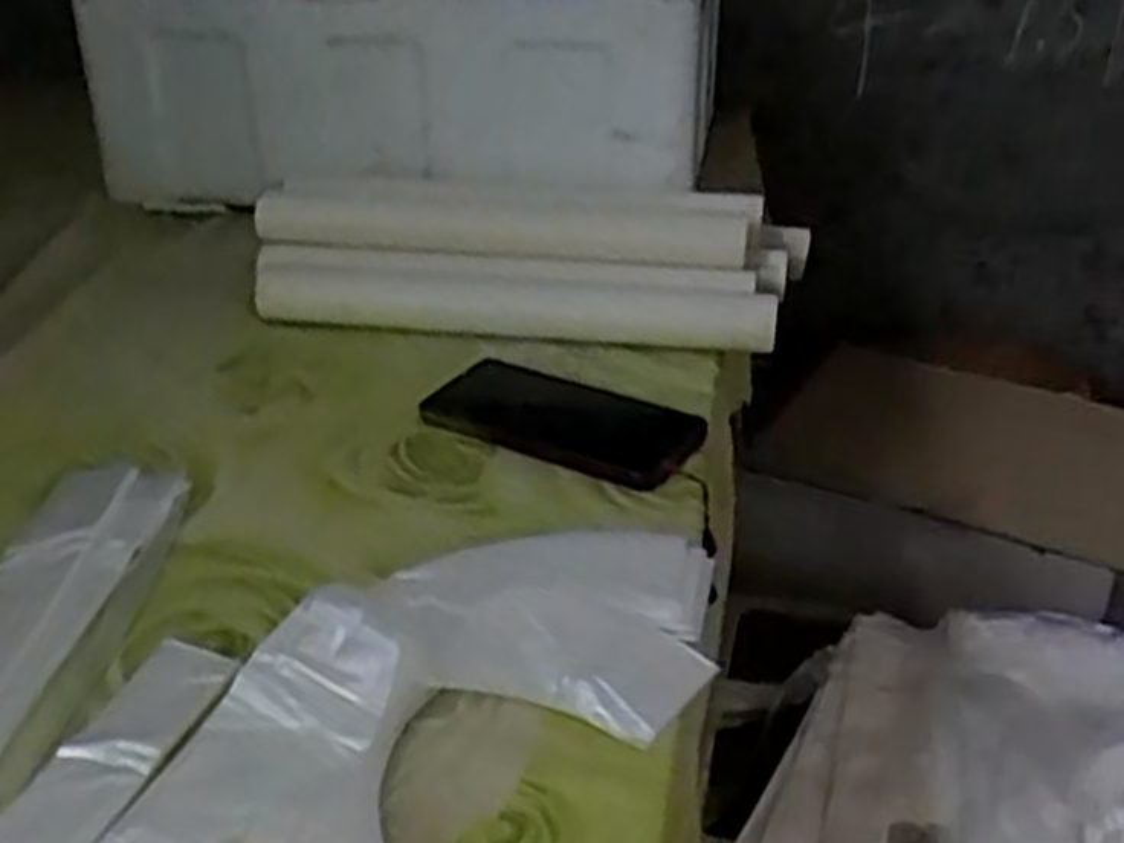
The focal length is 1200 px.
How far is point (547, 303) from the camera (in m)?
0.808
